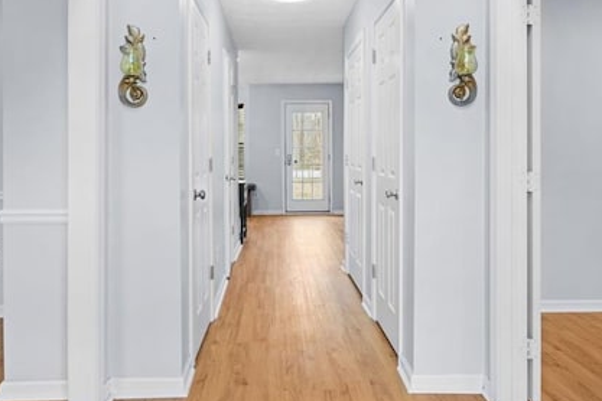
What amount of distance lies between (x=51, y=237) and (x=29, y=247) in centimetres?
12

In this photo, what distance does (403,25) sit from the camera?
2.80 metres

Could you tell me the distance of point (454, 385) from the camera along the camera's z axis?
2.70 metres

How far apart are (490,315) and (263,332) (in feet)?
5.09

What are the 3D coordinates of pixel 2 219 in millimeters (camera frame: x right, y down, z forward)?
(-1451, 92, 2551)

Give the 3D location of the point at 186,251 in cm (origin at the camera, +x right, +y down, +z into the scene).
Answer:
(-61, 27, 281)

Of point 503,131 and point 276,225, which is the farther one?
point 276,225

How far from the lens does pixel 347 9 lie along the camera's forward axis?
185 inches

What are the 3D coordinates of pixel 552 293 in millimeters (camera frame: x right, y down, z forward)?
(1888, 692, 4073)

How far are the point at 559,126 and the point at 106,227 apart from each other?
3.30m

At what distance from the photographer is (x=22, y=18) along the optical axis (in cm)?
249

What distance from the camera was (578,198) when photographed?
13.2ft

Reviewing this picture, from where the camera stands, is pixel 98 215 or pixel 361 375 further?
pixel 361 375

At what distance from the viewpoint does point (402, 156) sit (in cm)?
293

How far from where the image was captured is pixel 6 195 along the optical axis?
2.55 meters

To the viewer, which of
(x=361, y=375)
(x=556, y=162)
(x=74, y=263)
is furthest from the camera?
(x=556, y=162)

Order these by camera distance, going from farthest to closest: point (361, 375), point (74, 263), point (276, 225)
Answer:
point (276, 225)
point (361, 375)
point (74, 263)

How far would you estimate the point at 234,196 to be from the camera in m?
5.95

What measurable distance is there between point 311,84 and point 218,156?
20.1ft

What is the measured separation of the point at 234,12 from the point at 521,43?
2980mm

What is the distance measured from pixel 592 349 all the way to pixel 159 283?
2.63m

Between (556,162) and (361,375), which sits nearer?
(361,375)

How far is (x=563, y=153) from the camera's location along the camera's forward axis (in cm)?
400
